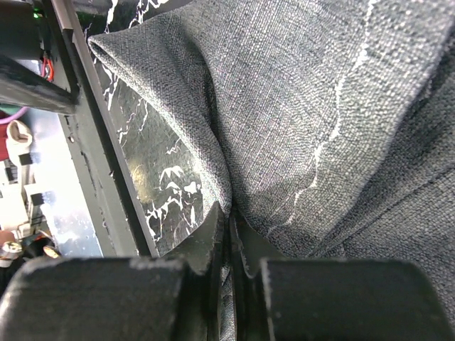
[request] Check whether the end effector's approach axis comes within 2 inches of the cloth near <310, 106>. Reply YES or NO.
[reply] NO
